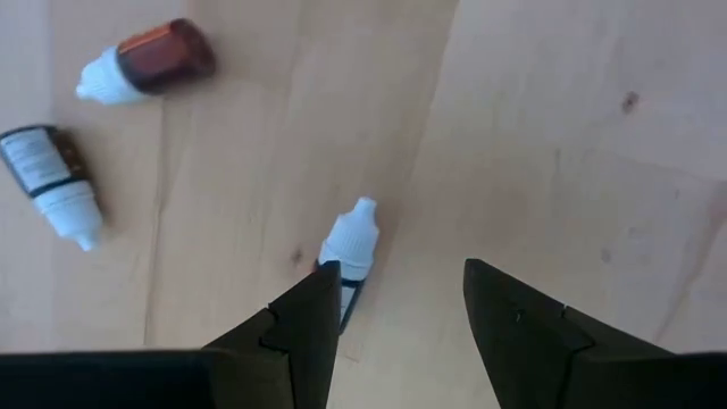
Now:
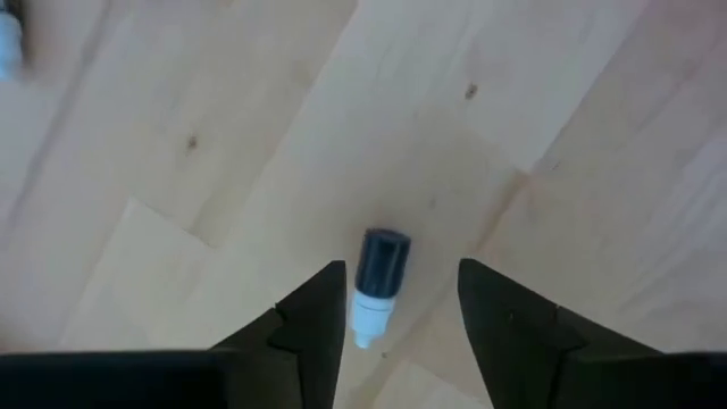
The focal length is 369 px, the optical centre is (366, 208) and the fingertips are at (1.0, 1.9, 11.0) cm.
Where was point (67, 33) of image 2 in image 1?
[135, 181]
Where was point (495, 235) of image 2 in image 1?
[707, 270]
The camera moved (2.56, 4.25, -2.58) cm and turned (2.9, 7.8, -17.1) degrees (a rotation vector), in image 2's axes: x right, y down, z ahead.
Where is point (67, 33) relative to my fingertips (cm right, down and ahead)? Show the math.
Same point in image 1: (135, 181)
Lens distortion: small
Corrected for the turn = (135, 181) rotated by (-2.9, -7.8, 17.1) degrees = (79, 117)
Parallax in y = 117 − 33 = 84 px
Pixels from centre = 117 − 208 = -91 px
Depth = (focal length × move down − pixels from centre × move ahead) ÷ parallax = (369 × 4.25 − (-91) × (-2.58)) ÷ 84 = (1568.25 − 234.78) ÷ 84 = 1333.47 ÷ 84 = 15.9 cm
Right of the camera ≈ -13.0 cm
Down from the camera ≈ -7.7 cm
From the fingertips = (right, down, depth) − fingertips = (-13.0, -7.7, 15.9) − (1.0, 1.9, 11.0) = (-14.0, -9.6, 4.9) cm
If I closed now, would that point be between the fingertips? no
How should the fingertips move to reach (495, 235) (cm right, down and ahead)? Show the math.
Same point in image 1: (707, 270)
Lens distortion: small
Corrected for the turn = (707, 270) rotated by (-2.9, -7.8, 17.1) degrees = (597, 364)
Parallax in y = 364 − 235 = 129 px
Pixels from centre = 364 − 208 = 156 px
Depth = (focal length × move down − pixels from centre × move ahead) ÷ parallax = (369 × 4.25 − 156 × (-2.58)) ÷ 129 = (1568.25 − (-402.48)) ÷ 129 = 1970.73 ÷ 129 = 15.3 cm
Right of the camera = (x − centre x) × depth ÷ focal length = (495 − 366) × 15.3 ÷ 369 = 5.3 cm
Down from the camera = (y − centre y) × depth ÷ focal length = (235 − 208) × 15.3 ÷ 369 = 1.1 cm
From the fingertips = (right, down, depth) − fingertips = (5.3, 1.1, 15.3) − (1.0, 1.9, 11.0) = (4.3, -0.8, 4.3) cm
If I closed now, would that point be between the fingertips? no
